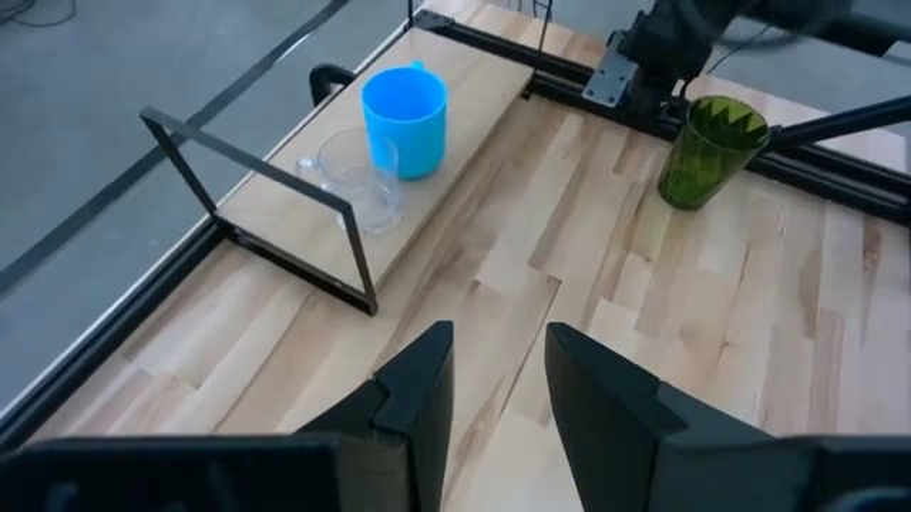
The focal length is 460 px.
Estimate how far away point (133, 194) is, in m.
1.676
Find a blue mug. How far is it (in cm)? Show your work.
Location: (403, 93)
Opposite edges: (404, 67), (404, 178)
Apparent size = 178 - 67 = 111 px
Actual size ~ 12.8 cm
Distance = focal length * actual size / apparent size = 460 * 12.8 / 111 = 53.0 cm
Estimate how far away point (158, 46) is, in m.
2.159
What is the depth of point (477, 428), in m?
0.448
